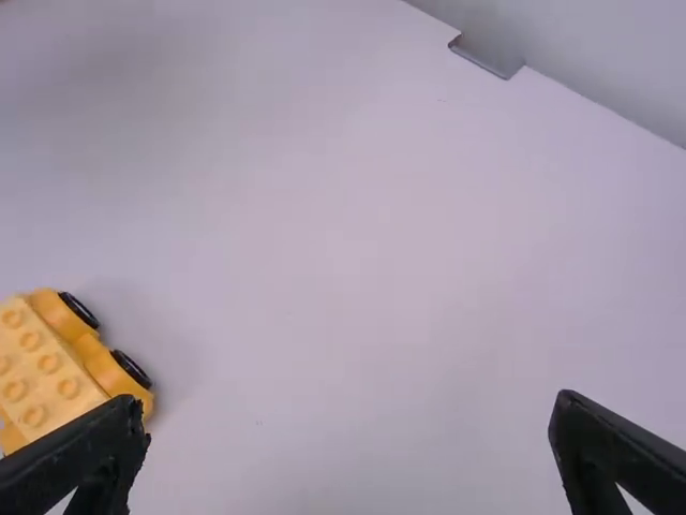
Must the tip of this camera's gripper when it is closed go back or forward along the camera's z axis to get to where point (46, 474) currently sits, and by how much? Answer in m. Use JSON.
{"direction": "back", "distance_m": 0.029}

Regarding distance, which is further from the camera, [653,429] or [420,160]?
[420,160]

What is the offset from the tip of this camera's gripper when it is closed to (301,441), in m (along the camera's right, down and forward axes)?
(-0.022, 0.056, 0.118)

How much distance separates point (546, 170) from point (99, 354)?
30.9cm

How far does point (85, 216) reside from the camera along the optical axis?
0.270 metres

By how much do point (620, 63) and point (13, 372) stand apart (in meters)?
0.454

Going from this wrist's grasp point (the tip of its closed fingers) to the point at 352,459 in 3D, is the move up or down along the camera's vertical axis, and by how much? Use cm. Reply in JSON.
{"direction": "down", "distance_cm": 6.4}

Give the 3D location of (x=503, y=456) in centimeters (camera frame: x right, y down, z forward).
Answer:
(8.1, 9.9, 21.4)

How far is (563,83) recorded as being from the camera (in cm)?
37.7

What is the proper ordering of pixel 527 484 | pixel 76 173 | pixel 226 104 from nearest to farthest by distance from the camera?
pixel 527 484
pixel 76 173
pixel 226 104

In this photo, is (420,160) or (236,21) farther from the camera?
(236,21)

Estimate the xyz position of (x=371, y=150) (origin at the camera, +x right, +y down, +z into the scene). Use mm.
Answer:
(20, -82, 308)

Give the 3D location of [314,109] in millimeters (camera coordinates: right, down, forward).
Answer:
(-23, -118, 325)

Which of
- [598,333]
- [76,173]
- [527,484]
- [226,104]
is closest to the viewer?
[527,484]

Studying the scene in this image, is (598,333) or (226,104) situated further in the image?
(226,104)

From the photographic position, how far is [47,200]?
275 mm

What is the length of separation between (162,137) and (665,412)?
36.1 centimetres

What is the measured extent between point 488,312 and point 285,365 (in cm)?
12.3

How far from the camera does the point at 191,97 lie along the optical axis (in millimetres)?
326

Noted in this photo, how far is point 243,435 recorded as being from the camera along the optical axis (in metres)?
0.213

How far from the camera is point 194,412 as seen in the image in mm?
217

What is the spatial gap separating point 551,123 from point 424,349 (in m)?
0.220

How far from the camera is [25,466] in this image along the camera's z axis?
0.208ft

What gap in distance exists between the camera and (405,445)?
214 millimetres

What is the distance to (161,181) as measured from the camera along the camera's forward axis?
28.6 centimetres

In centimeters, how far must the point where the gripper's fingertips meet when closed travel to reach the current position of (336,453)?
13.1

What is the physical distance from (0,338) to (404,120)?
28.4 cm
